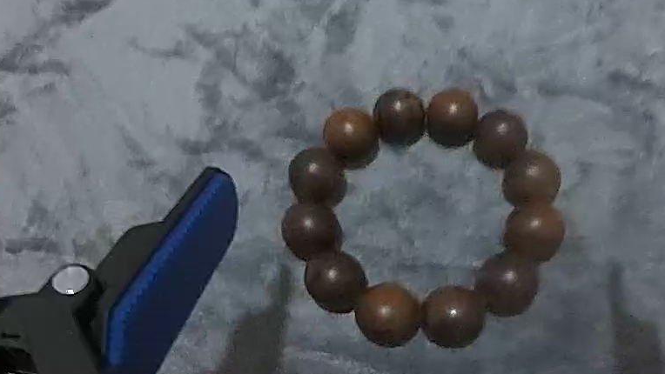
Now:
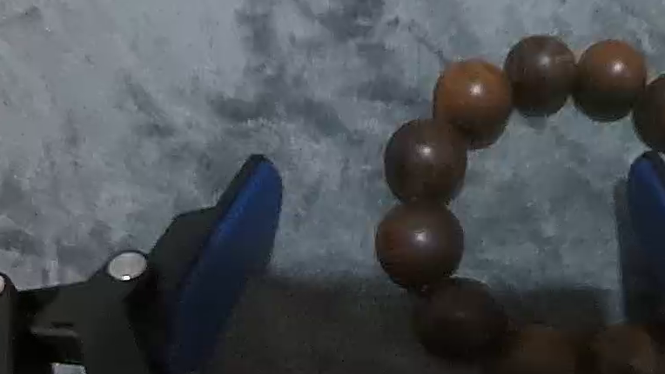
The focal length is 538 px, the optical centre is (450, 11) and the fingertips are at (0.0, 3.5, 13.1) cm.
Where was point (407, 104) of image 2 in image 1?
[308, 139]
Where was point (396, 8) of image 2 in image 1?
[303, 75]
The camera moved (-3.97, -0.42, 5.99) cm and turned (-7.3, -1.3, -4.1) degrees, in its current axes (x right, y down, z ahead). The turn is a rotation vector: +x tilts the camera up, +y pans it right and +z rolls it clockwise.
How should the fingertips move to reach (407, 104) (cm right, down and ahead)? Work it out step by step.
Same point in image 1: (308, 139)
Lens distortion: too large to triangulate
Depth by eye ≈ 13.5 cm
Right of the camera = (x - centre x) × depth / focal length = (407 - 450) × 13.5 / 538 = -1.1 cm
Down from the camera = (y - centre y) × depth / focal length = (104 - 11) × 13.5 / 538 = 2.3 cm
Offset = (right, down, depth) - fingertips = (-1.1, 2.3, 13.5) - (0.0, 3.5, 13.1) = (-1.1, -1.2, 0.4) cm
Between the fingers? maybe
